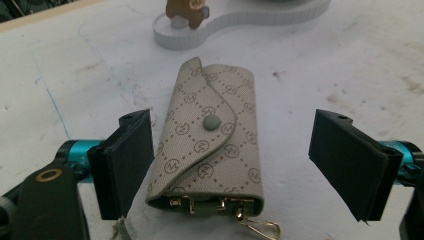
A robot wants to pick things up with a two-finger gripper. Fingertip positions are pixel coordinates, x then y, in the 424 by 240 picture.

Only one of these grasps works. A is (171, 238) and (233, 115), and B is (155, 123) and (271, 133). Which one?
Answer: B

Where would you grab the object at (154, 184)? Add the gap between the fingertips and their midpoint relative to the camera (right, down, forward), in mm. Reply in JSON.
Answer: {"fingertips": [[153, 128], [272, 135]], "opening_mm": 82, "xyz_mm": [1, 9, 150]}

